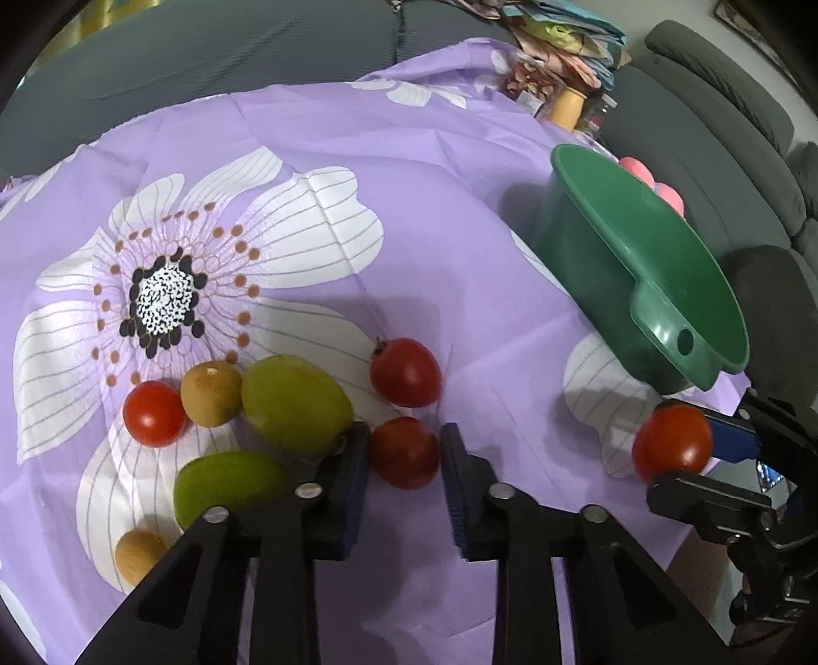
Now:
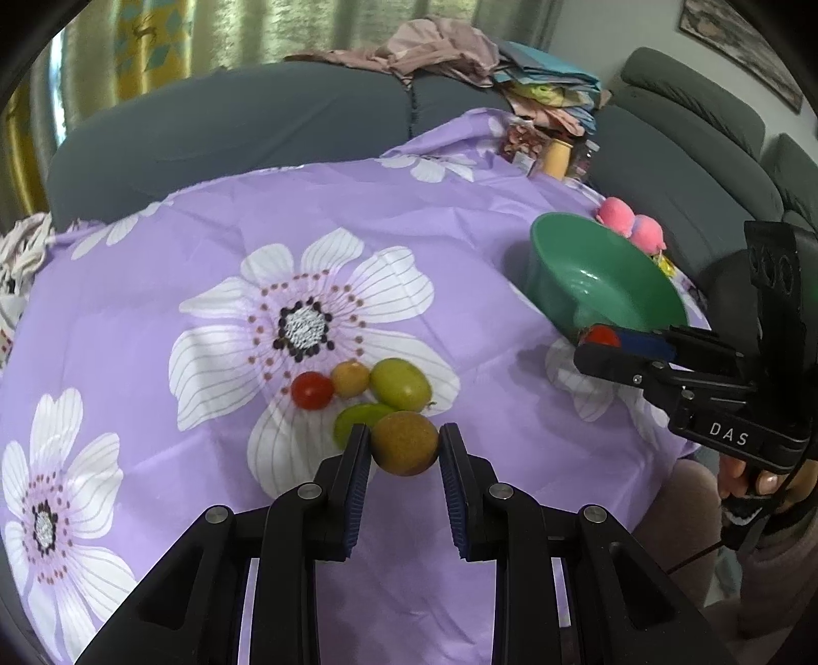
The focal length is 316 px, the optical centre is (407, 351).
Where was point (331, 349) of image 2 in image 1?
[199, 335]
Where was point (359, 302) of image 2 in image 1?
[253, 253]
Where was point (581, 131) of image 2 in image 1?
[597, 83]
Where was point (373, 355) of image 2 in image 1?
[264, 345]
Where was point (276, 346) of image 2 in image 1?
[124, 331]
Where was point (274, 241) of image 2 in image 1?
[175, 171]
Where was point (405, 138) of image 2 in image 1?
[388, 64]
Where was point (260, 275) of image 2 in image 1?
[129, 220]
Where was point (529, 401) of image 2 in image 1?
[531, 442]
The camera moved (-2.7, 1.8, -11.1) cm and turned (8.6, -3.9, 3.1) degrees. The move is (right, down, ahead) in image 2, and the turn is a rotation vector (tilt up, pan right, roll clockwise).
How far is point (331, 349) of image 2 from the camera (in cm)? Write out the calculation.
Same point in image 1: (199, 335)
Lens distortion: too large to triangulate
Depth ≈ 23.6 cm
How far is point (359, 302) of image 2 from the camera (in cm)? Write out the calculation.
Same point in image 1: (253, 253)
Lens distortion: too large to triangulate
Depth ≈ 25.5 cm
